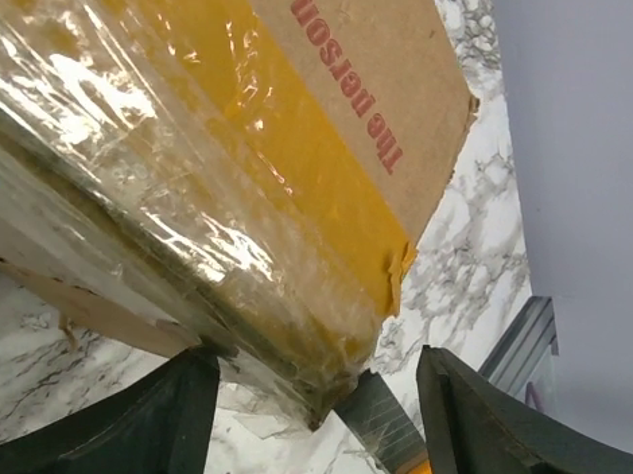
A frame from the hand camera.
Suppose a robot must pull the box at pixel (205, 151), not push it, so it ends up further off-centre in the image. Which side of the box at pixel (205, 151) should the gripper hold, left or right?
left
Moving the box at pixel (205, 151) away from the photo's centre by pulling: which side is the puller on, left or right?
left
